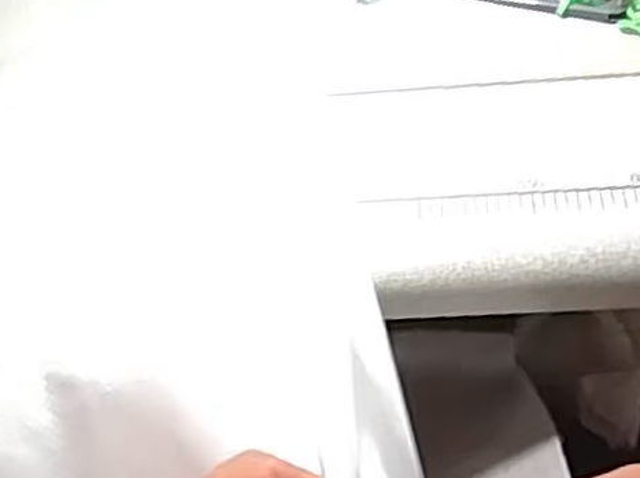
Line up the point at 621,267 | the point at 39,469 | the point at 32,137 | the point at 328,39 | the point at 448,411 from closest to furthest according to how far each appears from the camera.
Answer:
the point at 39,469 < the point at 621,267 < the point at 32,137 < the point at 328,39 < the point at 448,411

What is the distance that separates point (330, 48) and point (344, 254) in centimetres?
13.0

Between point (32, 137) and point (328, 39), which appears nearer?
point (32, 137)

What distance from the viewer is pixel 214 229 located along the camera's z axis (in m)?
0.393

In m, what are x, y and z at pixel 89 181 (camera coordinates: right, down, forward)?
(-0.102, -0.026, 0.403)

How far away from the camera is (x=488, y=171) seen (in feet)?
1.318

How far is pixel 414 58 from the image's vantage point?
454 mm

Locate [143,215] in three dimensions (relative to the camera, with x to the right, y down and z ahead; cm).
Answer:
(-7.6, -1.0, 39.2)

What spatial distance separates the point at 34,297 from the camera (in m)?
0.363

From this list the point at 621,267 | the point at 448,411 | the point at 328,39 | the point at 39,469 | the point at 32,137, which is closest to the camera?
the point at 39,469

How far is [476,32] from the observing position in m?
0.452

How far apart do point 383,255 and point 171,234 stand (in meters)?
0.091

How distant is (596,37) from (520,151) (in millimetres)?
81

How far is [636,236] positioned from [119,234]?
0.719 ft

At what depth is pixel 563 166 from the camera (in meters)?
0.397

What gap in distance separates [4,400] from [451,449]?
1.275 feet

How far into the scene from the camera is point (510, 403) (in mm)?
646

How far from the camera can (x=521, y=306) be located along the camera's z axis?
39.8 centimetres

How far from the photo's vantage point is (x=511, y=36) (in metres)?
0.447

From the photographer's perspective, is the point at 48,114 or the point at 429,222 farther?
the point at 48,114

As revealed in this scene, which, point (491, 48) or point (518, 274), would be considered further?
point (491, 48)

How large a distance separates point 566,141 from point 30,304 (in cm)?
24.0

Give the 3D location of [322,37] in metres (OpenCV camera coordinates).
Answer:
(0.001, -0.106, 0.468)
